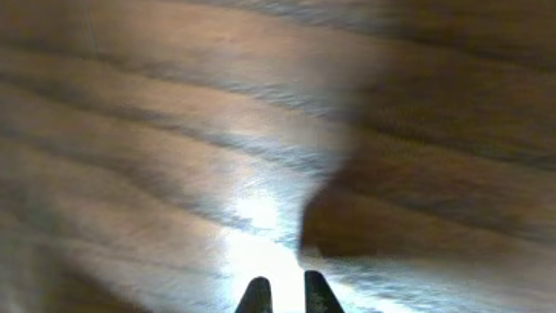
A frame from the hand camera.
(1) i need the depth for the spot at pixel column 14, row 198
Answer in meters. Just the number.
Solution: 0.130
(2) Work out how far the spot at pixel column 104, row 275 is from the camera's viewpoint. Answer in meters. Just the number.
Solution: 0.127
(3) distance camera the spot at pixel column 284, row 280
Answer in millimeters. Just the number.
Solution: 113
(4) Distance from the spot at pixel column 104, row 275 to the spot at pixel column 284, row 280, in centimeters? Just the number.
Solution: 4.8
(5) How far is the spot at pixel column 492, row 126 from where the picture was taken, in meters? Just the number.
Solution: 0.093
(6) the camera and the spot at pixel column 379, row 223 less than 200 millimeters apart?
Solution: Yep.
